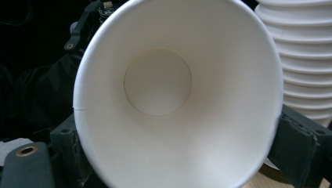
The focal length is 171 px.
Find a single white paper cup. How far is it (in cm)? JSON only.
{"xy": [157, 82], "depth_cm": 12.0}
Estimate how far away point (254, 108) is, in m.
0.08
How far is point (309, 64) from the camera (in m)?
0.12
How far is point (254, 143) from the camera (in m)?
0.07
